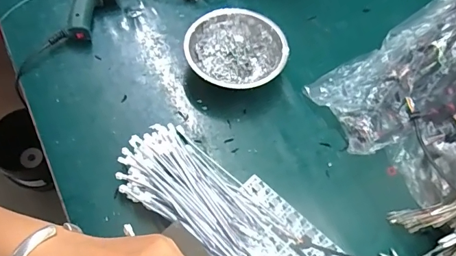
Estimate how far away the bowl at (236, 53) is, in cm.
52.1
